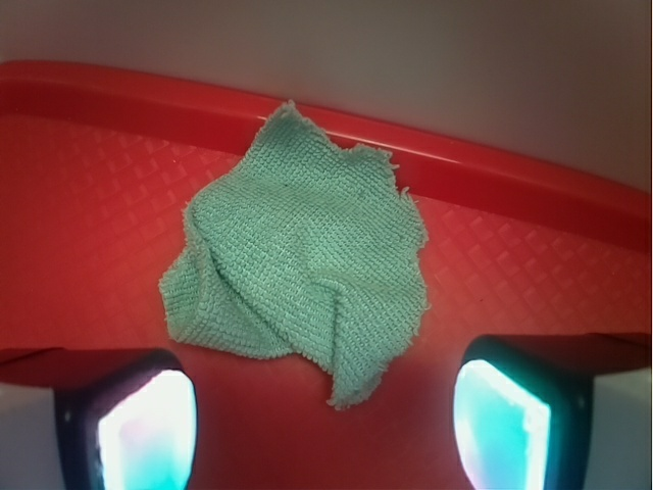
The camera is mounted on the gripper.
How far are the surface at (467, 335) and the surface at (293, 364) from each other?
A. 68.9 cm
B. 15.5 cm
C. 32.7 cm
D. 7.3 cm
D. 7.3 cm
Is the surface at (259, 369) in excess of 24 cm from the lens?
A. Yes
B. No
B. No
At what distance from the camera does the surface at (293, 364) appear?
A. 13.2 cm
B. 7.4 cm
A. 13.2 cm
For this image, determine the depth of the surface at (467, 335).
A. 9.3 cm
B. 13.9 cm
C. 20.6 cm
D. 30.6 cm
B. 13.9 cm
i need the depth for the surface at (85, 126)
A. 15.5 cm
B. 8.5 cm
C. 4.6 cm
D. 28.4 cm
A. 15.5 cm
Where along the depth axis is the surface at (83, 296), counting from the camera?
A. 20.7 cm
B. 8.8 cm
C. 13.5 cm
D. 5.7 cm
C. 13.5 cm
